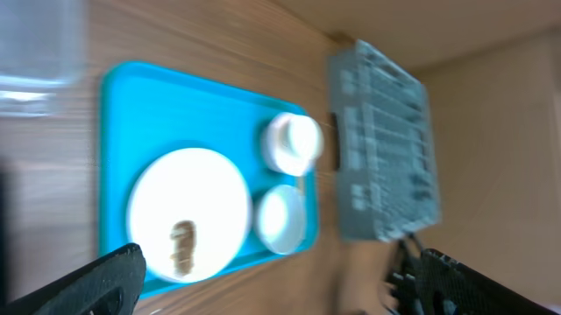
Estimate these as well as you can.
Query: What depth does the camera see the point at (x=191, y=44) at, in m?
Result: It's 0.457 m away.
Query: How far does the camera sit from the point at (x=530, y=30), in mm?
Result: 807 mm or so.
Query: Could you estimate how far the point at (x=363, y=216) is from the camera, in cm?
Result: It's about 66.4 cm away.
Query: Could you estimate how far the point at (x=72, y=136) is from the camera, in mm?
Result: The depth is 324 mm.
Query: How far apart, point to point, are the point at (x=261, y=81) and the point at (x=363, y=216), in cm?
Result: Just about 38.2 cm.
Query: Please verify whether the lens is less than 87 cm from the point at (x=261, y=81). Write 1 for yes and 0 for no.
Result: 1
